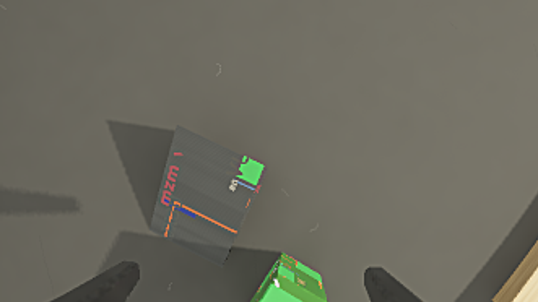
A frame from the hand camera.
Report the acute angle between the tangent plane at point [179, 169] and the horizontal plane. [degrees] approx. 29°
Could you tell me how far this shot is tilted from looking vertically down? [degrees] approx. 6°
